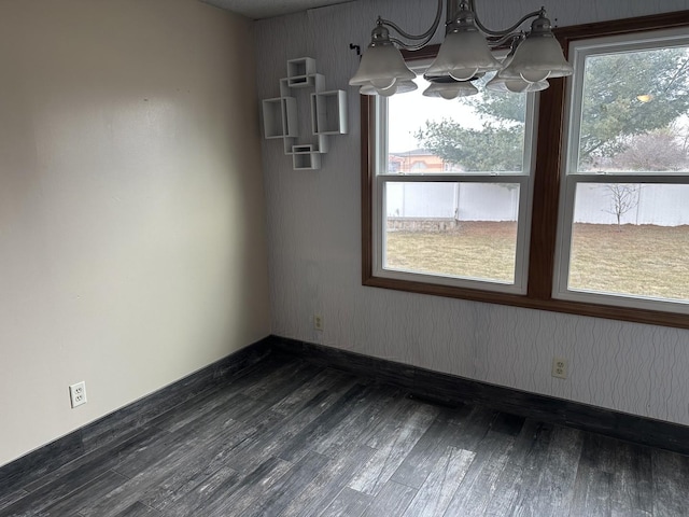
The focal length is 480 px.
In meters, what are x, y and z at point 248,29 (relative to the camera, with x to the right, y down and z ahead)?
(-0.65, -1.53, 3.25)

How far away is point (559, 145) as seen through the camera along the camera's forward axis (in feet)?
8.06

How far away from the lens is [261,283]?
358 cm

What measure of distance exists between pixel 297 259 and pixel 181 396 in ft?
3.90

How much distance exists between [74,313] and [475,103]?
2.35 m

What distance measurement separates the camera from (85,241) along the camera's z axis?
2.40 meters

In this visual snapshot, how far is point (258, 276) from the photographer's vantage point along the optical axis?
3549mm

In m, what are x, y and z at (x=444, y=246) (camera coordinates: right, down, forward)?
(0.60, -0.08, 2.94)

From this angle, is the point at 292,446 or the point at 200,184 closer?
the point at 292,446

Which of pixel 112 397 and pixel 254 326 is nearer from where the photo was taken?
pixel 112 397

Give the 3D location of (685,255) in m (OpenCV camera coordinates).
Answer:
(1.63, -0.01, 2.32)

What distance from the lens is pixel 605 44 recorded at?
230 cm

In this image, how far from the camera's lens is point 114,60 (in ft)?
8.05

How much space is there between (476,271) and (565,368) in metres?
0.71

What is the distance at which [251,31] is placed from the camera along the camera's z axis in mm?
3275

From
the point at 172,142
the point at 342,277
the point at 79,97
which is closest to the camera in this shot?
the point at 79,97

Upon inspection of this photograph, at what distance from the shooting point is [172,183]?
2.82 m

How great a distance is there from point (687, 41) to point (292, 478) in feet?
8.79

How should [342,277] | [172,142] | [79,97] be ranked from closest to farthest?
[79,97] → [172,142] → [342,277]

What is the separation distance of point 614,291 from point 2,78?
3006 millimetres

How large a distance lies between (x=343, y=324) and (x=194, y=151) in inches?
59.0

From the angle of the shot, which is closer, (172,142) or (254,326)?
(172,142)

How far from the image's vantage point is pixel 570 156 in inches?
97.0
